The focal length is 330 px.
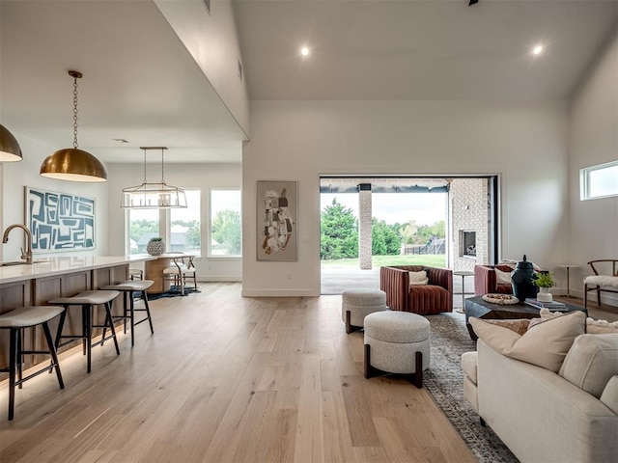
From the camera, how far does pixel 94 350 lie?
3.45 m

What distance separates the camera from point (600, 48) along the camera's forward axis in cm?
552

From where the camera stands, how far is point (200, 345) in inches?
139

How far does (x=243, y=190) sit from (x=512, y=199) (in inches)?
202

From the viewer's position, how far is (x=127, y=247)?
827cm

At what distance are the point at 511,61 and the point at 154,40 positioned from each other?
576 cm

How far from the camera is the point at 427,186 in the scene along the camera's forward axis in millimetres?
11602

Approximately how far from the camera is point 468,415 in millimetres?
2143

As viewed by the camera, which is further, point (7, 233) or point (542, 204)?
point (542, 204)

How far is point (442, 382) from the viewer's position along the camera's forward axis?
2.64 m

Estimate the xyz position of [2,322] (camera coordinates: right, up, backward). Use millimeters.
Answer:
(-2063, -614, -2193)

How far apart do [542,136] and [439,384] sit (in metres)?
5.88

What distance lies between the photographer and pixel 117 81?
11.7 feet

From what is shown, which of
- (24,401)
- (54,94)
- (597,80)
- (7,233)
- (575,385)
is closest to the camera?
(575,385)

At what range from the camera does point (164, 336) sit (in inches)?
153

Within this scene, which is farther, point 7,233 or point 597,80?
point 597,80

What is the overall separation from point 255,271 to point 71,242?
4127 mm

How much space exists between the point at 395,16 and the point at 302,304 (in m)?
4.81

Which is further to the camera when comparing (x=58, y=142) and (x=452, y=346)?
(x=58, y=142)

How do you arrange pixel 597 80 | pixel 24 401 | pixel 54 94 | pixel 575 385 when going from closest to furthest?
1. pixel 575 385
2. pixel 24 401
3. pixel 54 94
4. pixel 597 80

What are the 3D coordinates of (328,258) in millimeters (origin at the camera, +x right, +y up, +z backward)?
(813, -1090, -13383)

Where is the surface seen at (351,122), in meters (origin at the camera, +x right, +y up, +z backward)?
(0.82, 2.07, -6.21)

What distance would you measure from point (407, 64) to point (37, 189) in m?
7.05
